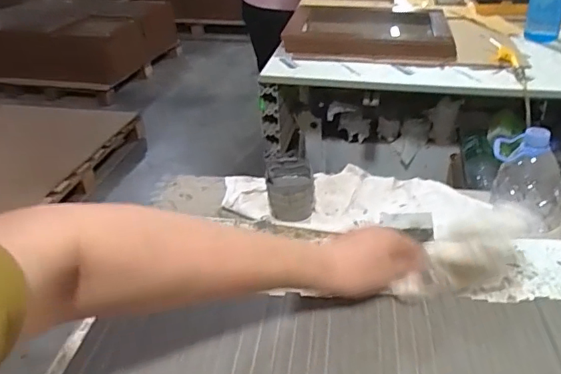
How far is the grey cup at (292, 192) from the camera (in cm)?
68.4
